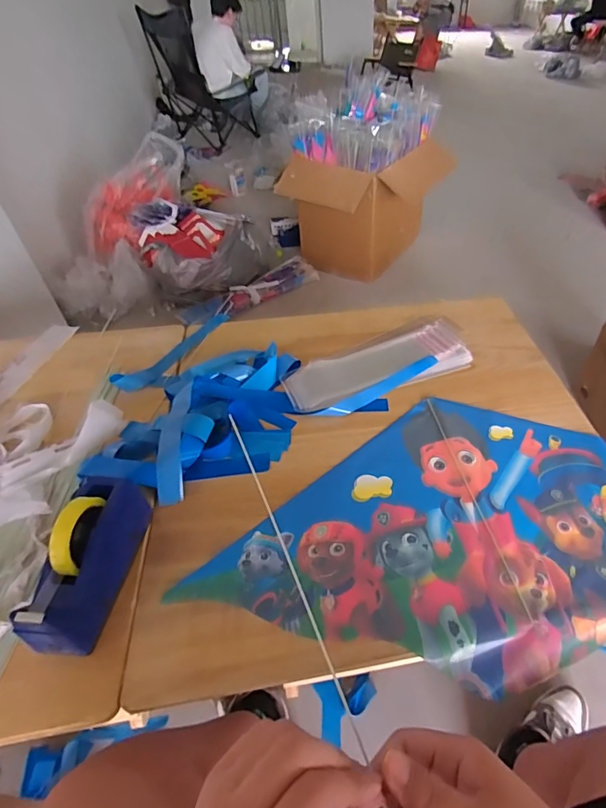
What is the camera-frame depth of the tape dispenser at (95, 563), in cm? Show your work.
Edges: (124, 480), (42, 653)
Physical span parallel to the image plane ~ 25.3 cm
Apparent span = sqrt((124 - 42)**2 + (653 - 480)**2) = 191 px
Focal length ~ 450 px
Distance from the camera = focal length * physical span / apparent span = 450 * 25.3 / 191 = 59.6 cm
